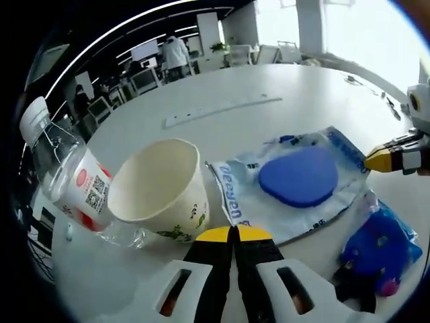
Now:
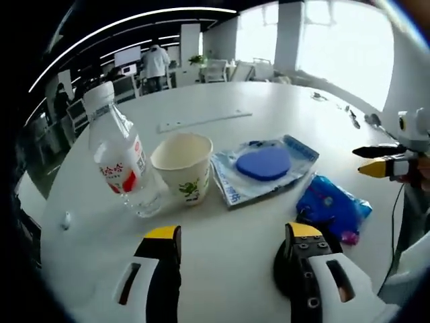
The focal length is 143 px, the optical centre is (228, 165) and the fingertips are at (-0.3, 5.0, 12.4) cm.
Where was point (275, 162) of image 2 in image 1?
[317, 175]
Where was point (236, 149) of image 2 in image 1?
[260, 151]
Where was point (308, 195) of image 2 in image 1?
[359, 235]
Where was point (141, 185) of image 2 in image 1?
[104, 225]
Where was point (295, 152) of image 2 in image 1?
[344, 158]
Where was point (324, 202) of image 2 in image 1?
[377, 243]
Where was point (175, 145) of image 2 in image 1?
[150, 160]
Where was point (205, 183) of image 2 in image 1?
[200, 222]
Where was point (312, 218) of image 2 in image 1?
[358, 268]
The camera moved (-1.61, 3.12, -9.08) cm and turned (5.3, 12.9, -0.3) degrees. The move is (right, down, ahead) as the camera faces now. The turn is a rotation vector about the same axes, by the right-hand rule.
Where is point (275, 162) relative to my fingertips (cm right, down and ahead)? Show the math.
Match in image 1: (317, 175)
Lens distortion: significant, but it mostly cancels in the depth
Corrected for the turn = (317, 175) rotated by (-5.3, -12.9, 0.3) degrees = (278, 187)
Shift in y = 187 - 162 = 25 px
Pixels from centre = 187 - 165 = 22 px
Depth = (focal length * move down - pixels from centre * move ahead) / shift = (143 * 3.12 - 22 * (-9.08)) / 25 = (446.16 - (-199.76)) / 25 = 645.92 / 25 = 25.8 cm
Right of the camera ≈ 8.8 cm
Down from the camera ≈ -0.6 cm
Offset = (right, down, depth) - fingertips = (8.8, -0.6, 25.8) - (-0.3, 5.0, 12.4) = (9.1, -5.6, 13.4) cm
Between the fingers? no
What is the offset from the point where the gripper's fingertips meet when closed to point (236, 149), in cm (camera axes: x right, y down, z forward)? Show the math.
Match in image 1: (260, 151)
Lens distortion: small
Corrected for the turn = (260, 151) rotated by (-5.3, -12.9, 0.3) degrees = (227, 165)
Shift in y = 165 - 149 = 16 px
Pixels from centre = 165 - 165 = 0 px
Depth = (focal length * move down - pixels from centre * move ahead) / shift = (143 * 3.12 - 0 * (-9.08)) / 16 = (446.16 - 0) / 16 = 446.16 / 16 = 27.9 cm
Right of the camera = (x - centre x) * depth / focal length = (236 - 228) * 27.9 / 143 = 1.6 cm
Down from the camera = (y - centre y) * depth / focal length = (149 - 165) * 27.9 / 143 = -3.1 cm
Offset = (right, down, depth) - fingertips = (1.6, -3.1, 27.9) - (-0.3, 5.0, 12.4) = (1.9, -8.1, 15.5) cm
Between the fingers? no
